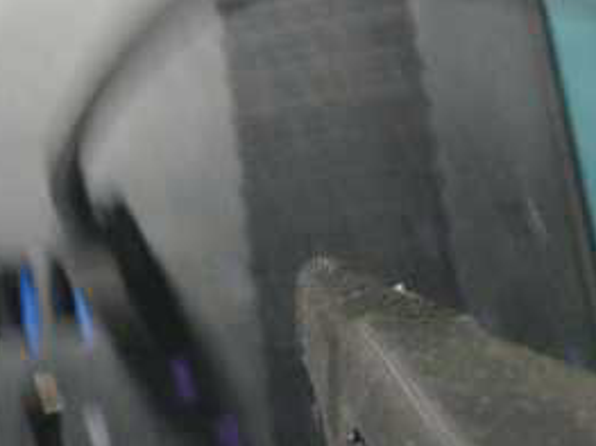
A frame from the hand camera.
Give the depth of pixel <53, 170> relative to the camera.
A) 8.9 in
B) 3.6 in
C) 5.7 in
A
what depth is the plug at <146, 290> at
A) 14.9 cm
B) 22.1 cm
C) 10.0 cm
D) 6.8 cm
B
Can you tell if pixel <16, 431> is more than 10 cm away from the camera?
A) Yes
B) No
A
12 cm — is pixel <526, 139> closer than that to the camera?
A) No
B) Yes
A
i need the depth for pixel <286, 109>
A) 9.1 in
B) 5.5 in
A
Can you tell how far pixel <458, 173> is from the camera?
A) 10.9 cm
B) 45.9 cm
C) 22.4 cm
C
